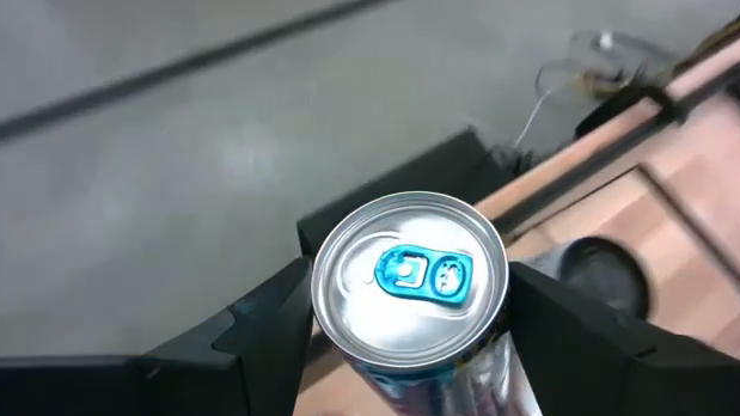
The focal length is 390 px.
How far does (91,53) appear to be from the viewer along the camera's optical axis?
138.9cm

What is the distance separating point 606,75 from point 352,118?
3.556ft

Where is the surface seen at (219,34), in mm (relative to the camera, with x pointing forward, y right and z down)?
(1480, -575, -665)

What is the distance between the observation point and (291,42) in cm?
150.2

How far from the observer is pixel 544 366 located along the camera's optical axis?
83mm

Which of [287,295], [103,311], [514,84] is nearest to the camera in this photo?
[287,295]

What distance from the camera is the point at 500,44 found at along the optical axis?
161.4 centimetres

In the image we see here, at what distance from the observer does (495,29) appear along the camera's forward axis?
1.64 meters

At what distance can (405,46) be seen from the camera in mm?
1554

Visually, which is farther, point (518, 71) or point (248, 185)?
point (518, 71)

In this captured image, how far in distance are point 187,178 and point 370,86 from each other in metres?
0.73

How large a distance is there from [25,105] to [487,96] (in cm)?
162.4

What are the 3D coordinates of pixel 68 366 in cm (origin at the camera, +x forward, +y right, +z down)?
(3.4, -2.7, 1.4)

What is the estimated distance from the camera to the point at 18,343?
105.2 cm

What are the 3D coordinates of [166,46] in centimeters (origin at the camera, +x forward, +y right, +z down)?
(143.4, -75.3, -60.0)

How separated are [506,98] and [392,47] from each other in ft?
1.62

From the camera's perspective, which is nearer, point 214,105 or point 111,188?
point 111,188

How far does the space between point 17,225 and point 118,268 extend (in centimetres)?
33.5

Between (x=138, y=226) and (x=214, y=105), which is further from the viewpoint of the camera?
(x=214, y=105)

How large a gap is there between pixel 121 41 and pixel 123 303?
96.0 cm

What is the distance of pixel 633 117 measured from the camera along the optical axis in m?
0.48

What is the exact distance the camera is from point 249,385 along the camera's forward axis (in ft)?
0.20

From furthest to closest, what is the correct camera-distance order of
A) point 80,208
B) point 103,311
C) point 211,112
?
1. point 211,112
2. point 80,208
3. point 103,311
